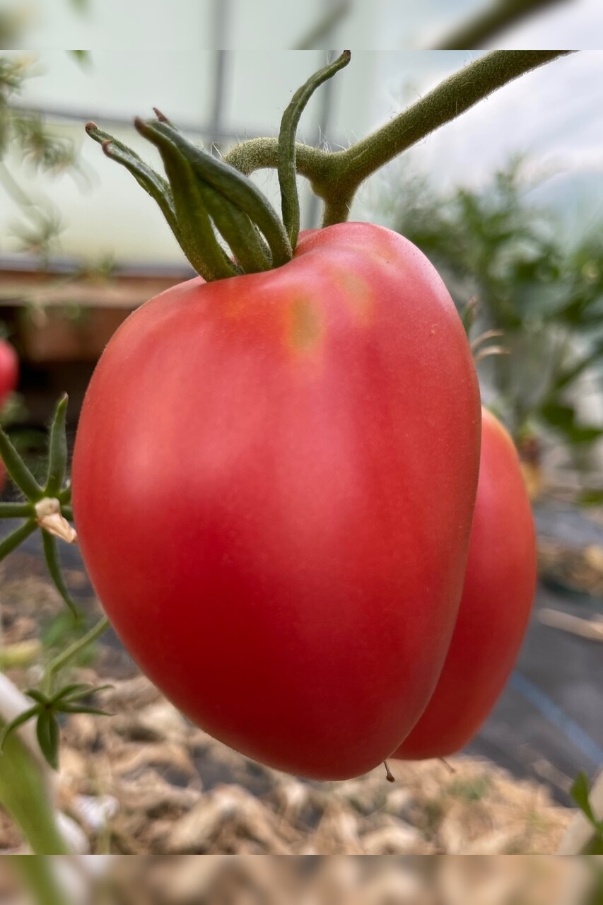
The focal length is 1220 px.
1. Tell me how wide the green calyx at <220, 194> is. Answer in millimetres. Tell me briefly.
The green calyx at <220, 194> measures 38 mm across.
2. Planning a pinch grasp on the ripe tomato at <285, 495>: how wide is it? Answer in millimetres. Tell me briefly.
The width of the ripe tomato at <285, 495> is 66 mm.
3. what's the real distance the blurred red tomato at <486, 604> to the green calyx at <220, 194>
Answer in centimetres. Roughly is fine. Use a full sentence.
Taking depth into account, the blurred red tomato at <486, 604> and the green calyx at <220, 194> are 11 cm apart.
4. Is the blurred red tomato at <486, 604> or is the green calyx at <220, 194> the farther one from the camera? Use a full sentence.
Between the blurred red tomato at <486, 604> and the green calyx at <220, 194>, the more distant from the lens is the blurred red tomato.
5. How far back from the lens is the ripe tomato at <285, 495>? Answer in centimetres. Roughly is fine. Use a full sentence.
The estimated depth of the ripe tomato at <285, 495> from the camera is 19 cm.
